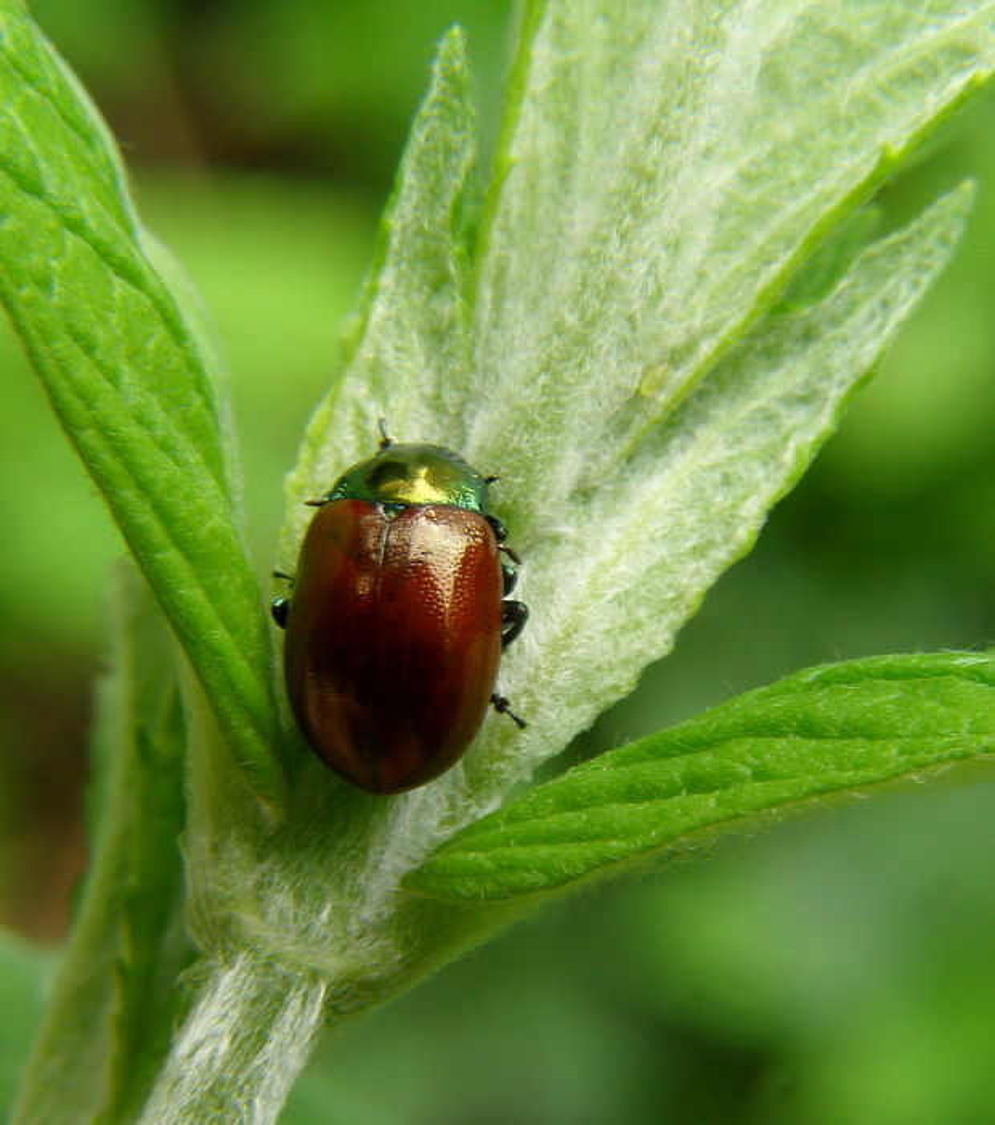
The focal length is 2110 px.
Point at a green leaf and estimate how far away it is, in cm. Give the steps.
Location: (121, 891)
Opposite edges: (92, 1117), (140, 583)
Span in the image = sqrt((140 - 92)**2 + (1117 - 583)**2) = 536 px
Actual span ~ 1.1 cm
Depth = focal length * actual span / span in the image = 2110 * 1.1 / 536 = 4.3 cm
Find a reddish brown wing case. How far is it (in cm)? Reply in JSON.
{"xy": [393, 639], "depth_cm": 5.0}
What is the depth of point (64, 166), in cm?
3.9
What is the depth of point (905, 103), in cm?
4.4
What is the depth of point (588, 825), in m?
0.039
